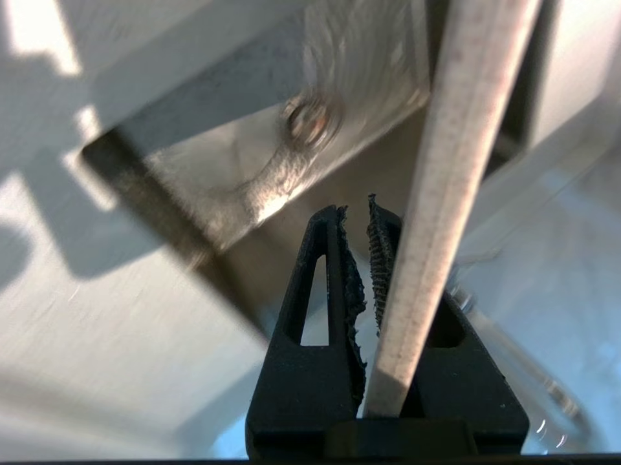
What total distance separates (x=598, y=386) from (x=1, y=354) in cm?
66.8

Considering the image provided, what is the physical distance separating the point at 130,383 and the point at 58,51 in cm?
33.0

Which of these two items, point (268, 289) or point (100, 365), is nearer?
point (100, 365)

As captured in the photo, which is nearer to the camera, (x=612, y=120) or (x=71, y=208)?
(x=71, y=208)

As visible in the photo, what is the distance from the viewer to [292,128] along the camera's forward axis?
644 millimetres

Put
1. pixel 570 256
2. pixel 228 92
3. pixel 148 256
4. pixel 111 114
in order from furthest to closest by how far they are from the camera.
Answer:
pixel 570 256 → pixel 228 92 → pixel 148 256 → pixel 111 114

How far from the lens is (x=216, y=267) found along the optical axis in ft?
2.146

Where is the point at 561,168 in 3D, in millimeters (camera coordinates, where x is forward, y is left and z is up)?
(736, -447, 115)

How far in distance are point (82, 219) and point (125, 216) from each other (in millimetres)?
29

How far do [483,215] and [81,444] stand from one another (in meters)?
0.632

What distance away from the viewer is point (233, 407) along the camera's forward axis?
594mm

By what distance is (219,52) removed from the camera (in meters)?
0.284

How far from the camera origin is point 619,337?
1.876 ft

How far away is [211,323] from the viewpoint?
454 millimetres

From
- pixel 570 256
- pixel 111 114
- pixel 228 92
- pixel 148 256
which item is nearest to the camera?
pixel 111 114

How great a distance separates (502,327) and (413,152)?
31.7cm

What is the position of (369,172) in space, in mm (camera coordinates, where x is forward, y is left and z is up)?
(716, -99, 103)

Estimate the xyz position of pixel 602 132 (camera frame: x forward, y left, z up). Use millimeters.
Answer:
(714, -507, 174)

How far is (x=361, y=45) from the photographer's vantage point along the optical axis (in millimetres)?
615

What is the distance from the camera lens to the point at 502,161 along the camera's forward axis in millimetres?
666

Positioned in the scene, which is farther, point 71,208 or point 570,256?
point 570,256

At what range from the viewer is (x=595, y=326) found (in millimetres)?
587

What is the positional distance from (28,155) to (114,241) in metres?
0.090
